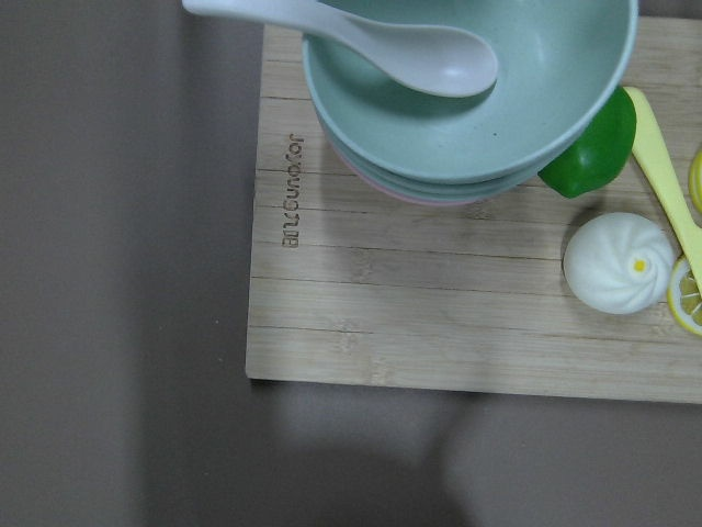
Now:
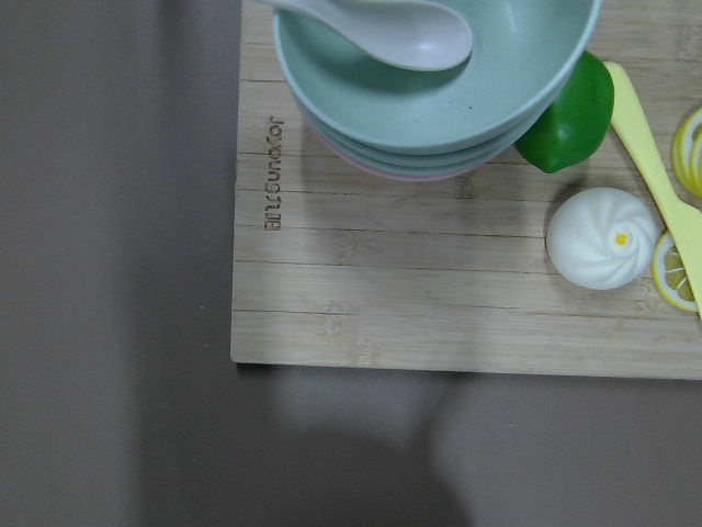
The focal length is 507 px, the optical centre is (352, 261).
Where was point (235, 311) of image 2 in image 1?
[251, 327]
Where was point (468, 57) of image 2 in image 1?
[494, 84]
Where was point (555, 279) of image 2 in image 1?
[571, 302]
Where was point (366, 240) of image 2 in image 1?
[384, 259]
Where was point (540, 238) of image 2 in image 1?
[557, 261]
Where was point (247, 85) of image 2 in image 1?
[267, 101]
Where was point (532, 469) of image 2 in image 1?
[543, 490]
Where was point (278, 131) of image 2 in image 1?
[297, 148]
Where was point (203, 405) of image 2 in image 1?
[216, 420]
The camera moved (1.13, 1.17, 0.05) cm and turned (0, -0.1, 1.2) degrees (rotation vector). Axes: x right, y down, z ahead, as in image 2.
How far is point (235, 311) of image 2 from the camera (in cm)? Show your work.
In image 1: (251, 327)
Lens distortion: small
Corrected for the turn = (251, 327) rotated by (0, 0.1, -1.2) degrees = (253, 329)
Parallax in x = 253 − 235 = 18 px
Pixels from centre = 253 − 352 = -99 px
Depth = (focal length × move right − pixels from centre × move ahead) ÷ parallax = (507 × 1.13 − (-99) × 0.05) ÷ 18 = (572.91 − (-4.95)) ÷ 18 = 577.86 ÷ 18 = 32.1 cm
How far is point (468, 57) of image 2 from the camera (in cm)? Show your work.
In image 1: (494, 84)
Lens distortion: small
Corrected for the turn = (494, 84) rotated by (0, 0.1, -1.2) degrees = (491, 81)
Parallax in y = 81 − 57 = 24 px
Pixels from centre = 81 − 261 = -180 px
Depth = (focal length × move down − pixels from centre × move ahead) ÷ parallax = (507 × 1.17 − (-180) × 0.05) ÷ 24 = (593.19 − (-9)) ÷ 24 = 602.19 ÷ 24 = 25.1 cm
